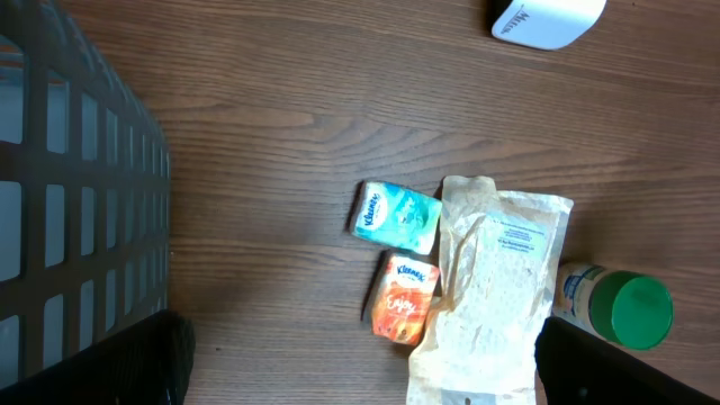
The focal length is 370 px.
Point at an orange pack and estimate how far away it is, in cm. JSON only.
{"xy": [398, 304], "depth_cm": 33.1}
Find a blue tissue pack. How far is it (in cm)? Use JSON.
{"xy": [396, 217], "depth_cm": 32.7}
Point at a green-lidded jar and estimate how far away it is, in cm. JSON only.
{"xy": [613, 302], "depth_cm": 31.2}
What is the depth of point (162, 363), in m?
0.086
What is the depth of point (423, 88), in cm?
36.3
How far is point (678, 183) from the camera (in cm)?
42.8
